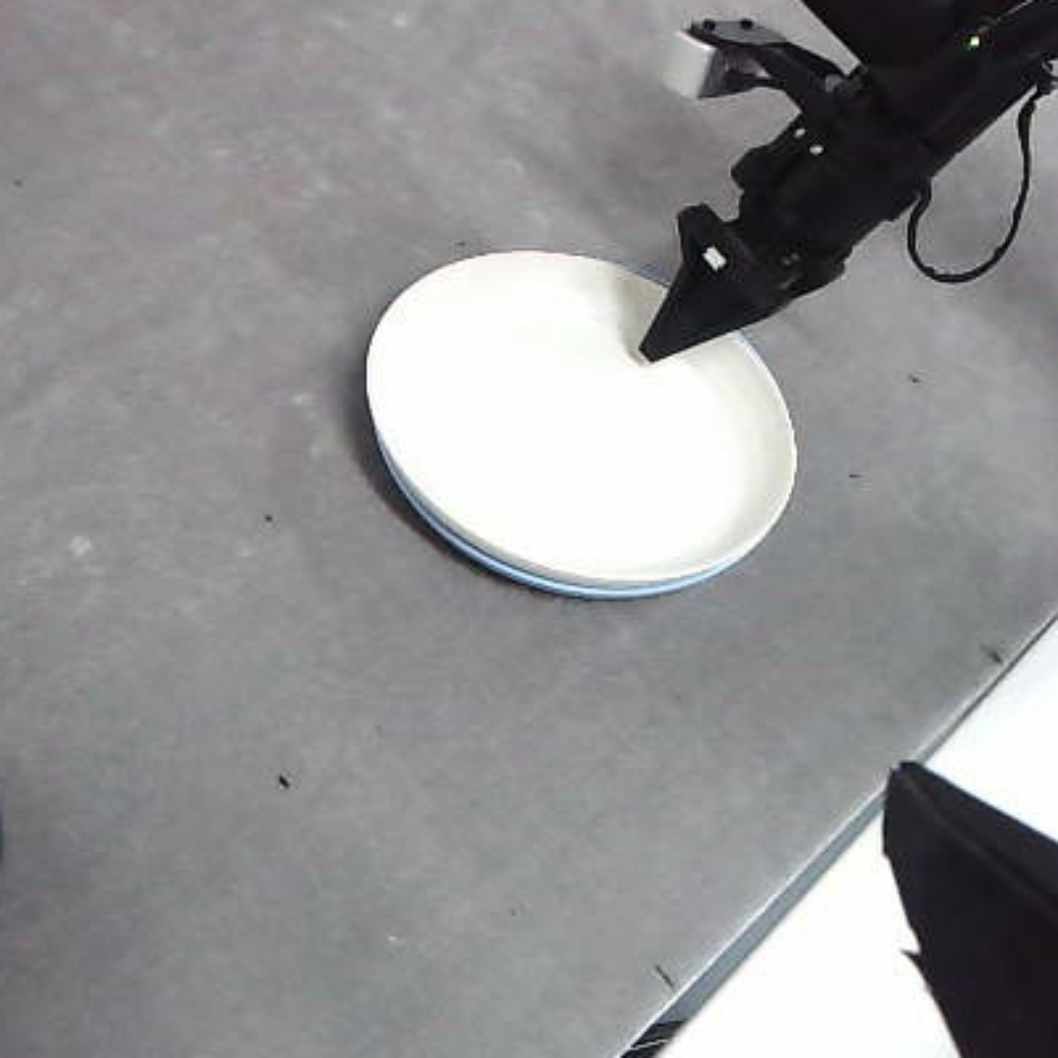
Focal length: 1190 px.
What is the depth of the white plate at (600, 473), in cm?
55.2
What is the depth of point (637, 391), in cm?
58.3
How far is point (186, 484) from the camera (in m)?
0.531
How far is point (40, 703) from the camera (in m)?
0.466
